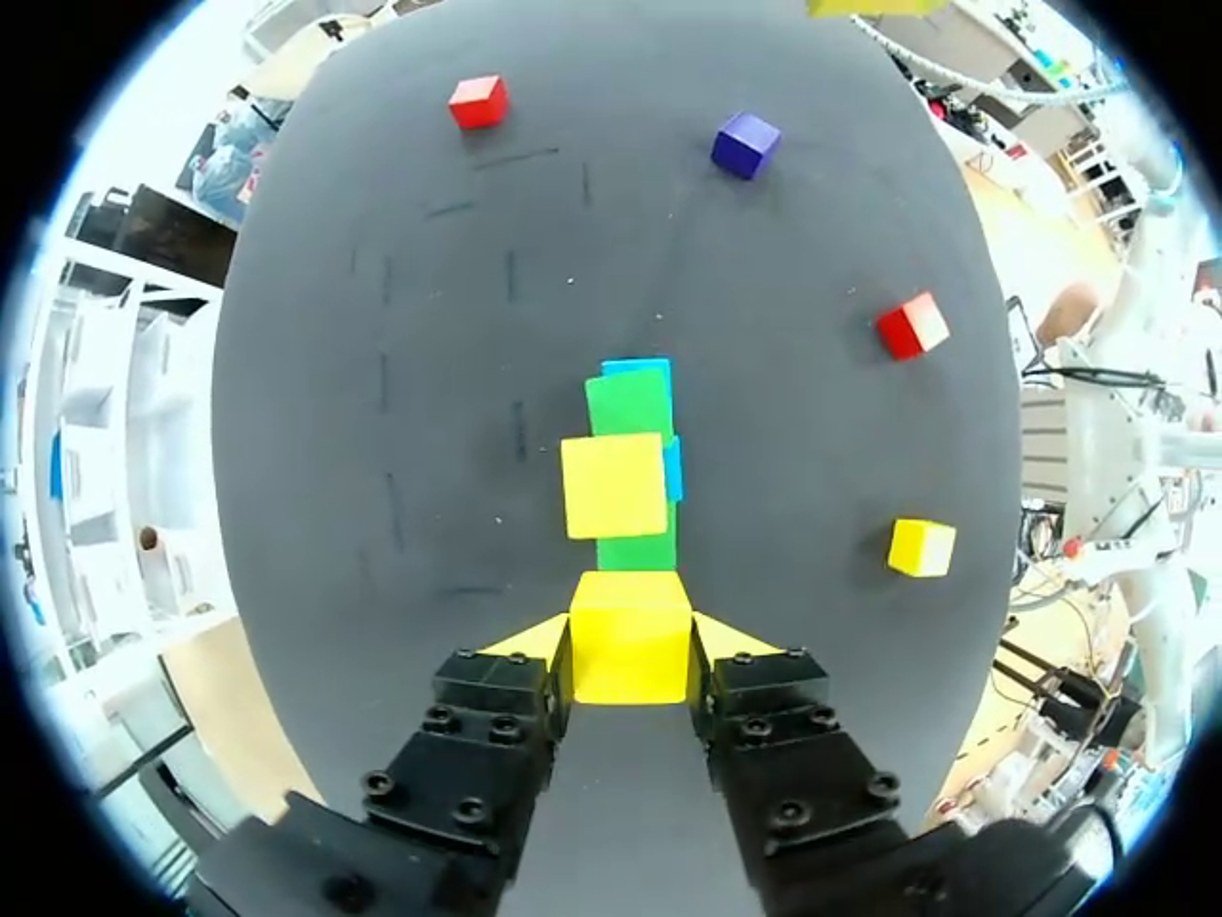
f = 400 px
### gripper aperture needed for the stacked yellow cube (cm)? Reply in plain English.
The true width of the stacked yellow cube is 3.0 centimeters.

